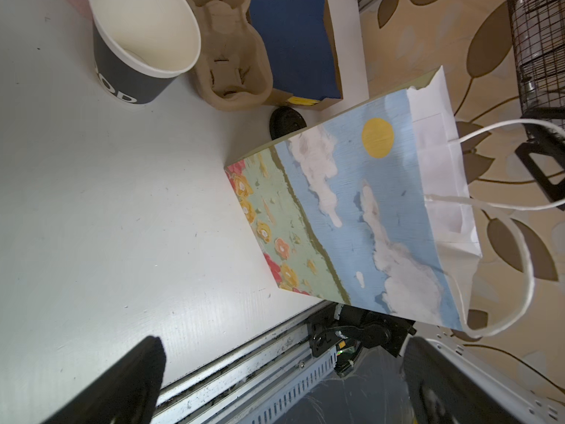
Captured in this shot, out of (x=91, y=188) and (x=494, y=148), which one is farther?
(x=494, y=148)

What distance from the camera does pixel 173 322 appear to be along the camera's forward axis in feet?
1.02

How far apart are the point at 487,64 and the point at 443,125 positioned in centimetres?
47.6

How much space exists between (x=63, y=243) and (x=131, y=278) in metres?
0.07

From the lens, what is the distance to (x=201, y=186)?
0.35 meters

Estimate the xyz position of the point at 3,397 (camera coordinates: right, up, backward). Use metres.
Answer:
(-0.242, -0.150, -0.218)

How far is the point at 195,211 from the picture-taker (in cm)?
34.0

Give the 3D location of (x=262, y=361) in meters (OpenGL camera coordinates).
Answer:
(-0.031, -0.222, -0.394)

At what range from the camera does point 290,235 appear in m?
0.33

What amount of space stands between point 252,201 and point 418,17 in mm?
677

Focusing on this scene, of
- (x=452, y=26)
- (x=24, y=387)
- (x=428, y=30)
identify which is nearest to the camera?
(x=24, y=387)

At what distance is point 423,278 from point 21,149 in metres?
0.39

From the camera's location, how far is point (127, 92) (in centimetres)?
26.3

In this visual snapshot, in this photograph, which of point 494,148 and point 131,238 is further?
point 494,148

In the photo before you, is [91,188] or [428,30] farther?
[428,30]

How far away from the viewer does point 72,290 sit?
25.2 cm

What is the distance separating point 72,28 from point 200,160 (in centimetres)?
18.1

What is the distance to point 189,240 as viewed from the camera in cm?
33.2

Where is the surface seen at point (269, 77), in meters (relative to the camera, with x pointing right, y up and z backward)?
(-0.018, 0.179, -0.350)

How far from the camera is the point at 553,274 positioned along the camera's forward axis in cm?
50.5

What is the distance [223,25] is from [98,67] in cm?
15.6

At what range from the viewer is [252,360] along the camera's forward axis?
380 millimetres

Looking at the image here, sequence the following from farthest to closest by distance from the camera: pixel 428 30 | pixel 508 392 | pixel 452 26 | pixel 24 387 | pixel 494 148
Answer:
pixel 428 30 > pixel 452 26 > pixel 494 148 > pixel 508 392 > pixel 24 387
